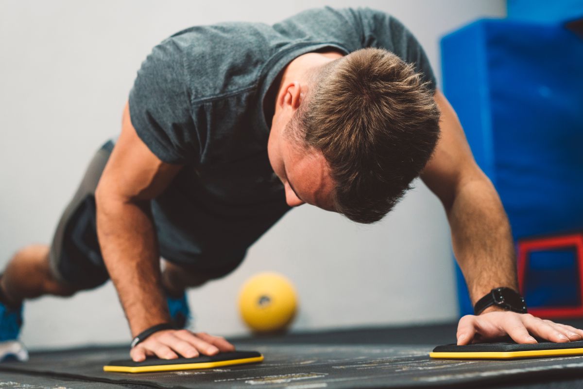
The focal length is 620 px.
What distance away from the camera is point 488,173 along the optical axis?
3.50 metres

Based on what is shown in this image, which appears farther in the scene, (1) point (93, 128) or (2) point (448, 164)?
(1) point (93, 128)

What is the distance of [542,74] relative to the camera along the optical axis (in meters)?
3.78

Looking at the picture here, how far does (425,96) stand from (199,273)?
1166 millimetres

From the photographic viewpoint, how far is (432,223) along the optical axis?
13.1 feet

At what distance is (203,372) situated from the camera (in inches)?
42.3

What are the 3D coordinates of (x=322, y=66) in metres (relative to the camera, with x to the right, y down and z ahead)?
(0.05, -0.22, 1.07)

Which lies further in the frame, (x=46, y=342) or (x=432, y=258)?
(x=432, y=258)

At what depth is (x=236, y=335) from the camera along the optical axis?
10.9ft

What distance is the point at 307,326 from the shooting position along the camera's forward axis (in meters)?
3.52

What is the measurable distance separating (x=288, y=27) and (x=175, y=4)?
2.24 m

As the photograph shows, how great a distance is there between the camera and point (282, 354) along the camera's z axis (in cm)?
163

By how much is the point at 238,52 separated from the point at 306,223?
8.11 feet

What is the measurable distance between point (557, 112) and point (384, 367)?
3.24 meters

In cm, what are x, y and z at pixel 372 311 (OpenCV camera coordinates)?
(49, 71, 374)

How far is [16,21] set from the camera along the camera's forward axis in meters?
3.03

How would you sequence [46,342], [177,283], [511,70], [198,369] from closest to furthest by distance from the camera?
[198,369], [177,283], [46,342], [511,70]

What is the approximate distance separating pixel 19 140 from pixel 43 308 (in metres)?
0.82

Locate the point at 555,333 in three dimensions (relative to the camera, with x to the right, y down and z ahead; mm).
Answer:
(426, 224, 1002)

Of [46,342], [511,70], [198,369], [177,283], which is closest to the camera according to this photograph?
[198,369]

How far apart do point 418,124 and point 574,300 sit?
10.6 ft

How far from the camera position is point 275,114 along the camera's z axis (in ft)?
3.76

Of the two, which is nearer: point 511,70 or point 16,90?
point 16,90
